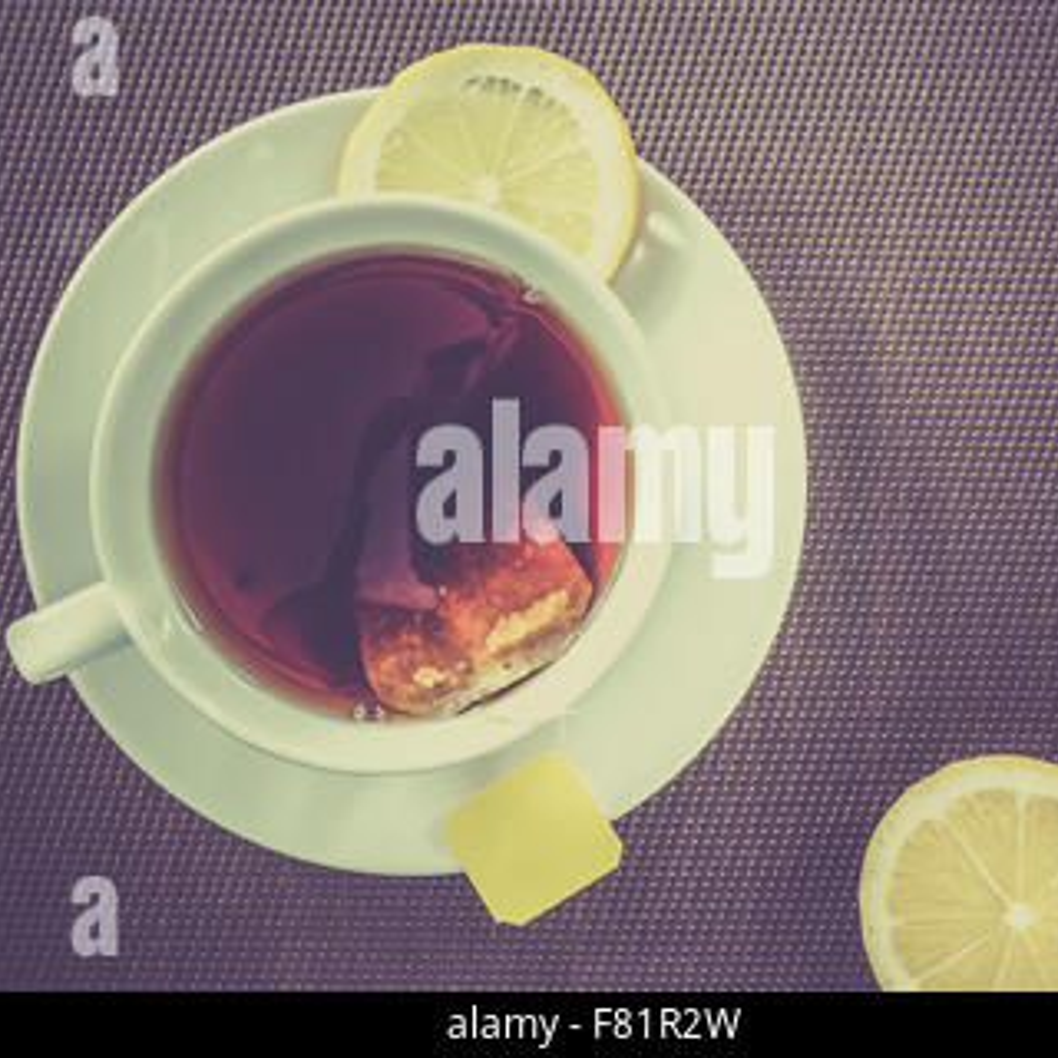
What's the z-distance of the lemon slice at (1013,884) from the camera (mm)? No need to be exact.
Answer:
The lemon slice at (1013,884) lies at roughly 362 millimetres from the camera.
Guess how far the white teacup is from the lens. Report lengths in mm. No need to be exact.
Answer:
In camera coordinates, the white teacup has a depth of 316 millimetres.
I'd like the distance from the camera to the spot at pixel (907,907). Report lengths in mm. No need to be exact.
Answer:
The distance from the camera to the spot at pixel (907,907) is 364 millimetres.
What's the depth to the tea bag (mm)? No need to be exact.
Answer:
The distance between the lens and the tea bag is 350 millimetres.
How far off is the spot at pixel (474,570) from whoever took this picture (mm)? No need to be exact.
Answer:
The distance from the camera to the spot at pixel (474,570) is 350 millimetres.
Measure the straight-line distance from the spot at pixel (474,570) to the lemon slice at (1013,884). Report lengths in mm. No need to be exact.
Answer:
The distance from the spot at pixel (474,570) to the lemon slice at (1013,884) is 123 millimetres.
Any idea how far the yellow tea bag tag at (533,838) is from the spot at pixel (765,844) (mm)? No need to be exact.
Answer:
Between the yellow tea bag tag at (533,838) and the spot at pixel (765,844), the distance is 57 millimetres.
